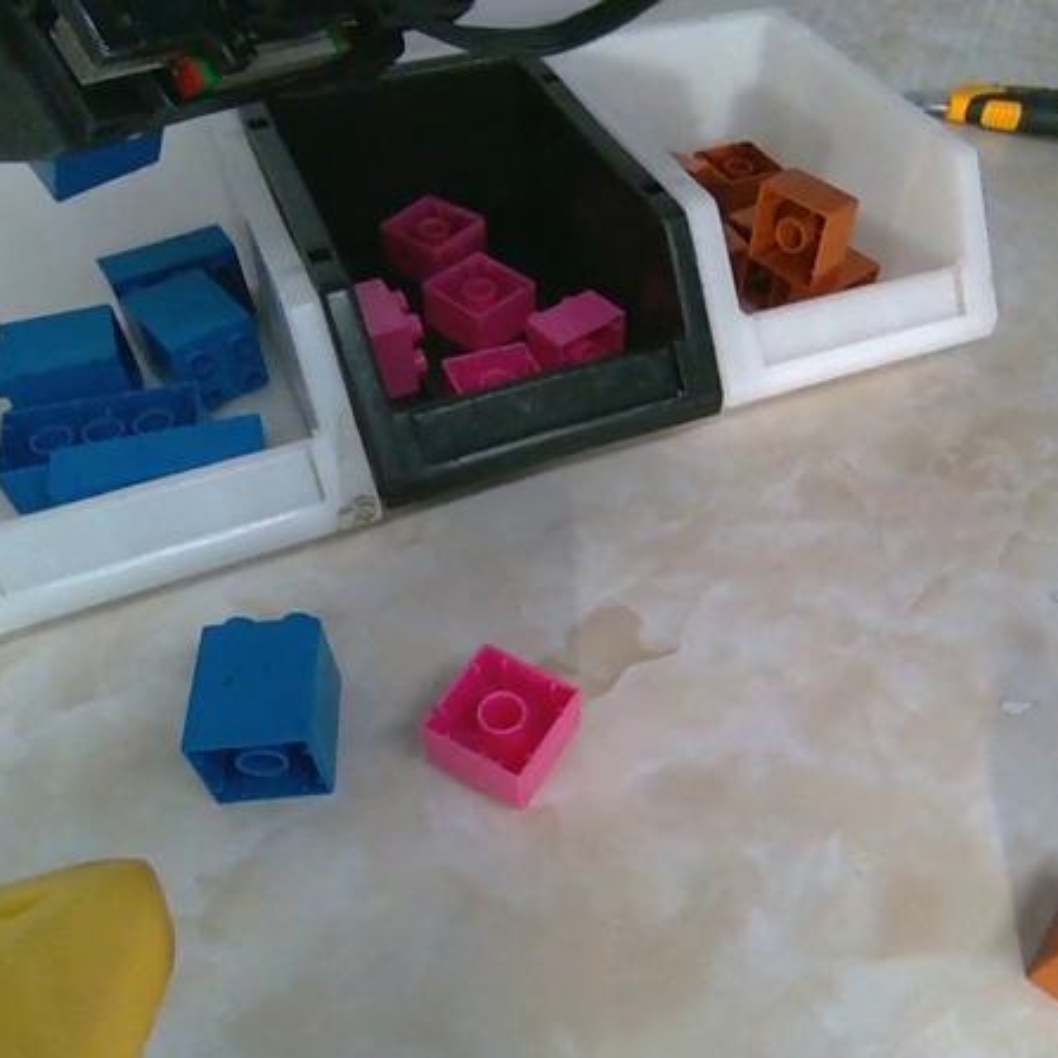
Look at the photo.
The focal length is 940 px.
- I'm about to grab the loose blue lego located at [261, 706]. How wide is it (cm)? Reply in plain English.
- The width across the loose blue lego located at [261, 706] works out to 3.9 centimeters.
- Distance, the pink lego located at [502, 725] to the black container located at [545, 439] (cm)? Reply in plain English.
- A string stretched from the pink lego located at [502, 725] to the black container would measure 9.7 centimeters.
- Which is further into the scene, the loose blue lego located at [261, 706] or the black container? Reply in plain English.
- Of the loose blue lego located at [261, 706] and the black container, the camera is farther from the black container.
